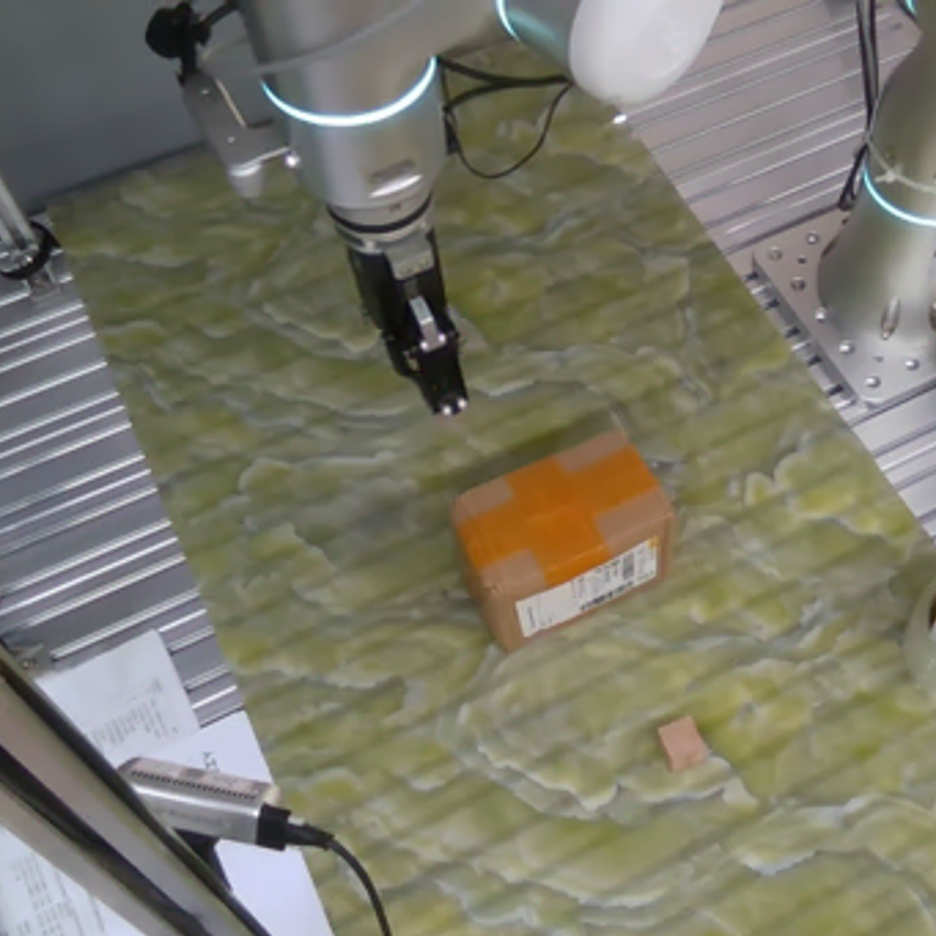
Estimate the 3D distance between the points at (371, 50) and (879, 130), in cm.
54.3
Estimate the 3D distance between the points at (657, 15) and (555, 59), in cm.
6.3
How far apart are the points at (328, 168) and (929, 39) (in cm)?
49.5
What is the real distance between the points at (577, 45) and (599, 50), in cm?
1.3
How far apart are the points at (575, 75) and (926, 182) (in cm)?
48.7
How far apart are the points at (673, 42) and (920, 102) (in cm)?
41.0
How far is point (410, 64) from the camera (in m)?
0.709
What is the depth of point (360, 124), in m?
0.720
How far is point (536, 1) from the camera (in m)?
0.664
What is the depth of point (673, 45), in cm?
67.9
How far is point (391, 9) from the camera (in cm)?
66.7
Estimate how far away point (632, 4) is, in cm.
64.0
